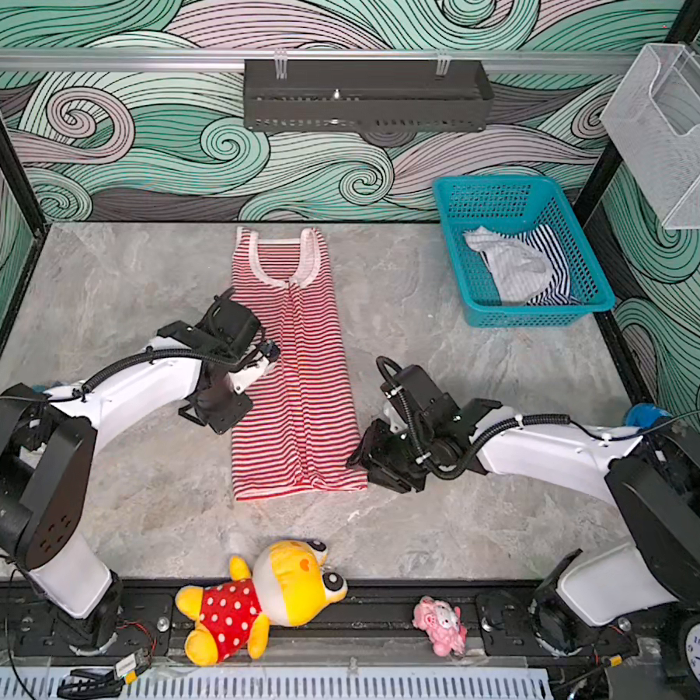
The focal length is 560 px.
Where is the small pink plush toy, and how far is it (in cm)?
(445, 626), 71.7 cm
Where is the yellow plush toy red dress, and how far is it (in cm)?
(289, 584), 71.7 cm
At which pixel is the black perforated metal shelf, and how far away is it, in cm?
(442, 93), 97.0 cm
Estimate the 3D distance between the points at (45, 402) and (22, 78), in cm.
74.3
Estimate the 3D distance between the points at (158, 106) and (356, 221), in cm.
48.5
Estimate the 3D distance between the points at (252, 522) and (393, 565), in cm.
21.0
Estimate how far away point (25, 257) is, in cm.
123.6
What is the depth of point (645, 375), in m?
1.047
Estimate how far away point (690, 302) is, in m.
0.937
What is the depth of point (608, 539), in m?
0.823
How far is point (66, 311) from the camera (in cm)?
108.6
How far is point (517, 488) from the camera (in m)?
0.871
